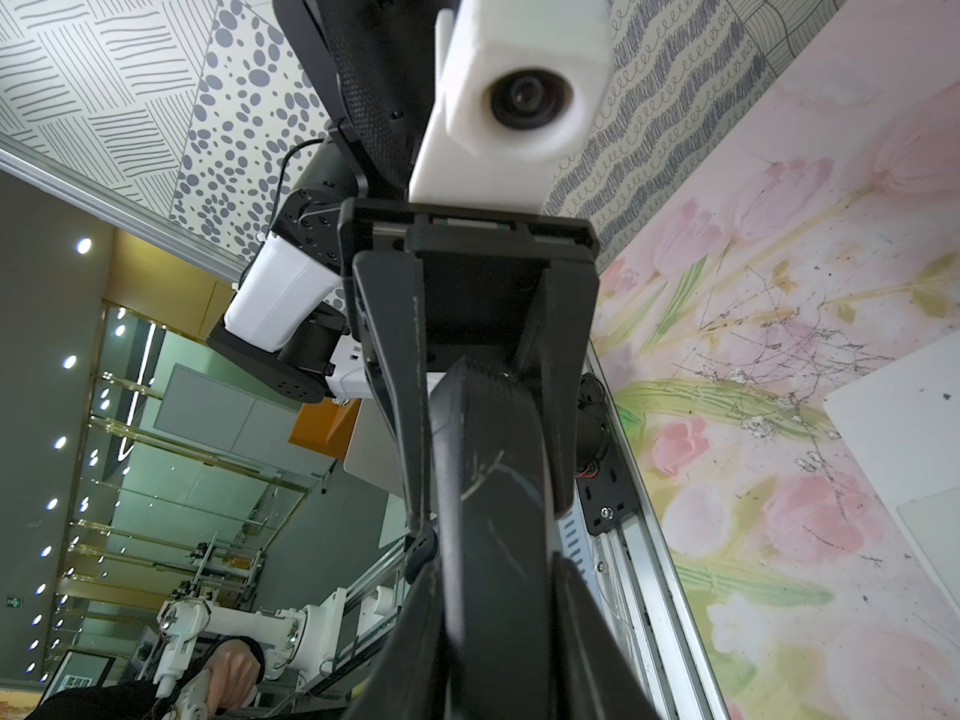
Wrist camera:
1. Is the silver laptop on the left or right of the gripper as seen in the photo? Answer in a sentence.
With respect to the fingers, the silver laptop is located on the right.
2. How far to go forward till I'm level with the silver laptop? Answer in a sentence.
Along the gripper's pointing direction, the silver laptop lies ahead of the fingertips by 5.9 inches.
